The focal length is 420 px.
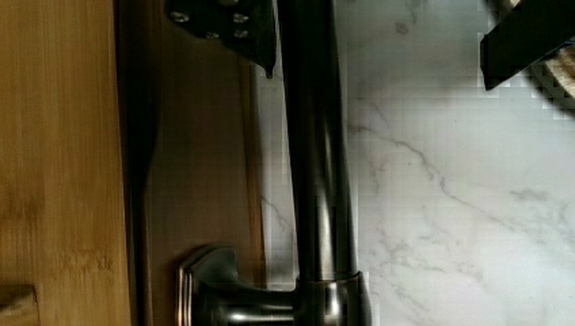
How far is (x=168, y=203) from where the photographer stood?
0.142 meters

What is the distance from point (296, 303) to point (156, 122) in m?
0.080

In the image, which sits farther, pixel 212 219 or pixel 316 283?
pixel 212 219

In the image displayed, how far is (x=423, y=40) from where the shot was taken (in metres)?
0.224

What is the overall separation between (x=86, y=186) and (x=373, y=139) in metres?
0.150

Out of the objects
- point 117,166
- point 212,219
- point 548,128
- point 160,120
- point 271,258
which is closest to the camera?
point 117,166

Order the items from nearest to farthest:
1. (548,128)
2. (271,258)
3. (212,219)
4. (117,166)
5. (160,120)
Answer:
(117,166) → (160,120) → (212,219) → (548,128) → (271,258)

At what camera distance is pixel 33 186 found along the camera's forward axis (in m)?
0.125

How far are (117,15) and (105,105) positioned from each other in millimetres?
27

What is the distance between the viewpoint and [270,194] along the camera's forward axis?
0.241 metres

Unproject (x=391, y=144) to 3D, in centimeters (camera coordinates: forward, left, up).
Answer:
(22.6, -5.3, 0.8)

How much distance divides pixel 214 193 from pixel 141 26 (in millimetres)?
75

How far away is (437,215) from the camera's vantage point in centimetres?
21.9

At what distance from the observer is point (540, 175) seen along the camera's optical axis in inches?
8.18

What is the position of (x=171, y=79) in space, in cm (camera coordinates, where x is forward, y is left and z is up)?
(15.2, 4.4, 2.9)

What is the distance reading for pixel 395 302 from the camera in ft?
0.730

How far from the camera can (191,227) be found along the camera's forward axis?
157 millimetres

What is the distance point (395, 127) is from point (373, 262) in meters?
0.074

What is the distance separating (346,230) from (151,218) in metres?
0.067

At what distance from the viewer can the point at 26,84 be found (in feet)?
0.418

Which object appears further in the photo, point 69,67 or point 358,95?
point 358,95

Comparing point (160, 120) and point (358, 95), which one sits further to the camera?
point (358, 95)

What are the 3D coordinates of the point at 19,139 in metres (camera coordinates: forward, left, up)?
(0.127, 0.083, 0.006)
